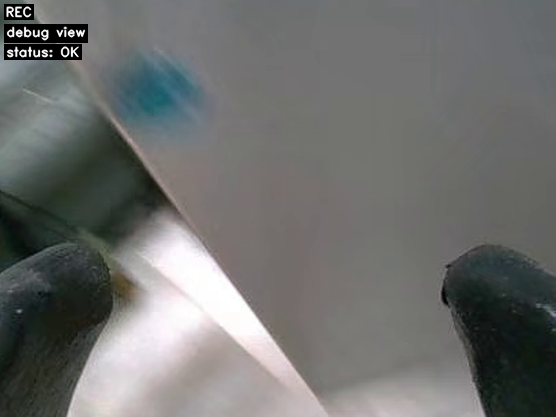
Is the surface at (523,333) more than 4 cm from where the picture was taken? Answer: Yes
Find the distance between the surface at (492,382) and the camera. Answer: Estimated at 8.5 cm.
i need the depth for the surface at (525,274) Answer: 8.3 cm, roughly.
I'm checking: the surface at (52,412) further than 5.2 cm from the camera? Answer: Yes
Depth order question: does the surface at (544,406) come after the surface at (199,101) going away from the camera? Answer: No
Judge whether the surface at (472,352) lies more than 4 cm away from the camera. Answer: Yes
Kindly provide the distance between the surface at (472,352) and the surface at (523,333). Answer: Roughly 1.6 cm in a straight line.
